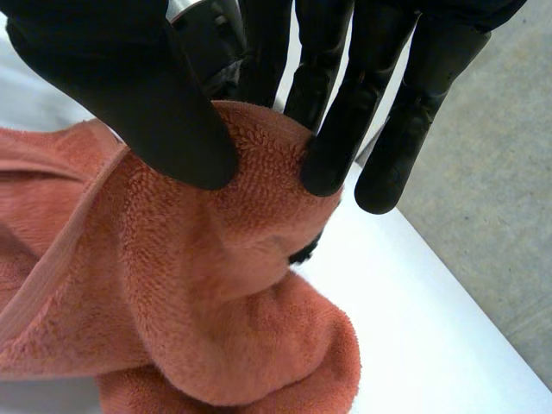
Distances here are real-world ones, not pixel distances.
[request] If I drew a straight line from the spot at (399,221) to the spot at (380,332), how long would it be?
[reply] ~40.8 cm
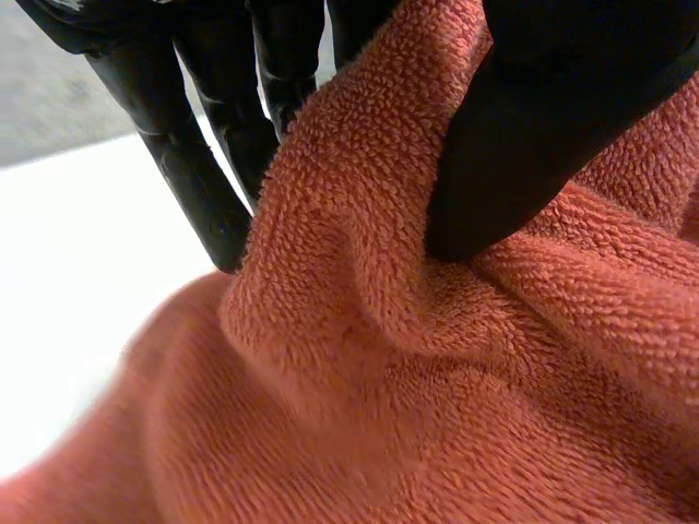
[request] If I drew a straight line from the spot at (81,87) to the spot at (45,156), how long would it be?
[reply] ~10.5 cm
